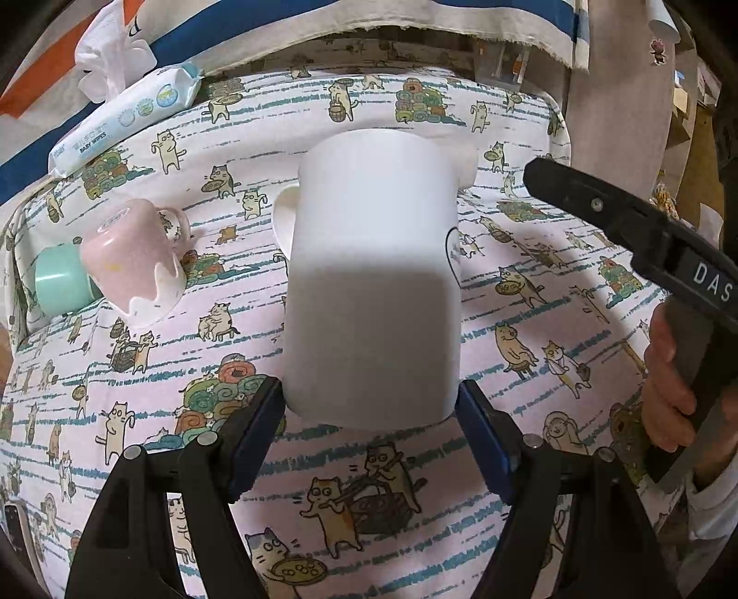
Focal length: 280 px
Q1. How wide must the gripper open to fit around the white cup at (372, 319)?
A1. 2.5 inches

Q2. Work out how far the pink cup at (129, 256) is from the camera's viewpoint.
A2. About 6.1 inches.

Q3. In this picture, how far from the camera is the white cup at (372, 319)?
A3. That's 3.5 inches.

